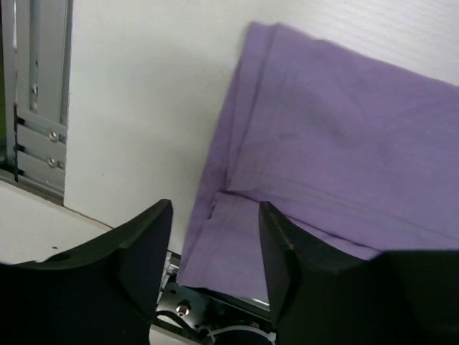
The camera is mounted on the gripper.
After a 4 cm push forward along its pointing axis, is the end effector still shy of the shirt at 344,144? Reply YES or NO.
YES
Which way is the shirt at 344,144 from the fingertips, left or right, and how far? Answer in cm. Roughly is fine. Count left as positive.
-9
